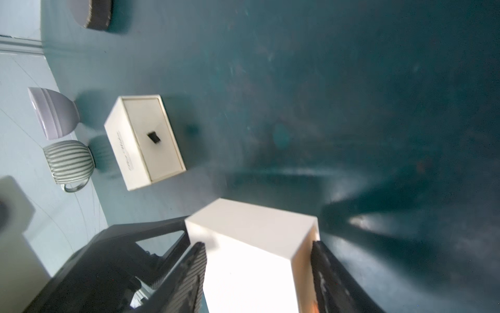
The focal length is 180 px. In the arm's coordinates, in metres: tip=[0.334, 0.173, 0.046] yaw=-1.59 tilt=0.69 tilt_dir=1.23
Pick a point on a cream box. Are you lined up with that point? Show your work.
Cream box: at (251, 225)
Where the gripper would land if it went straight down: (253, 254)
Offset right in the picture ≈ -0.010 m
Offset up in the picture ≈ 0.007 m
Picture right, in the arm's axes = (cos(yaw), sin(yaw)) = (cos(-1.59), sin(-1.59)) = (-0.019, -1.000)
Picture up, in the arm's axes = (-sin(yaw), cos(yaw)) = (1.000, -0.019)
Move = offset right × picture right + offset up × picture up = -0.010 × (-0.019, -1.000) + 0.007 × (1.000, -0.019) = (0.007, 0.010) m
New position = tip + move = (0.334, 0.173) + (0.007, 0.010) = (0.341, 0.183) m
Distance to move = √(0.007² + 0.010²) = 0.012 m
Lined up (within 0.02 m)? 0.012 < 0.02, so yes
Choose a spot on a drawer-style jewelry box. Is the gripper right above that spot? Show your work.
Drawer-style jewelry box: at (144, 141)
Where the gripper would land if it went straight down: (253, 254)
Offset right in the picture ≈ -0.140 m
Offset up in the picture ≈ 0.040 m
Picture right, in the arm's axes = (cos(yaw), sin(yaw)) = (cos(-1.59), sin(-1.59)) = (-0.019, -1.000)
Picture up, in the arm's axes = (-sin(yaw), cos(yaw)) = (1.000, -0.019)
Move = offset right × picture right + offset up × picture up = -0.140 × (-0.019, -1.000) + 0.040 × (1.000, -0.019) = (0.043, 0.139) m
New position = tip + move = (0.334, 0.173) + (0.043, 0.139) = (0.377, 0.312) m
Distance to move = √(0.043² + 0.139²) = 0.145 m
Lined up (within 0.02 m)? 0.145 ≥ 0.02, so no
